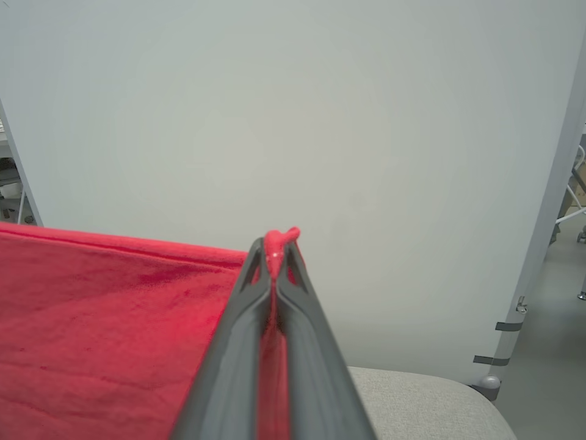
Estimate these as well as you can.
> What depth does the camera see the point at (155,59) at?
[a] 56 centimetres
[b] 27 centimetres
a
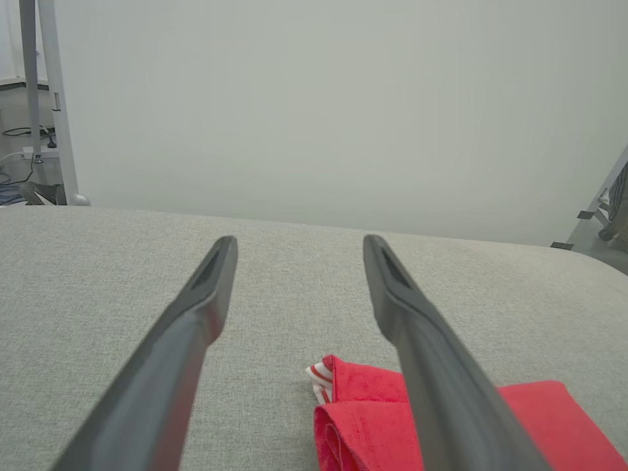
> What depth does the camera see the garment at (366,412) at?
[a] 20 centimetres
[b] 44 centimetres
a
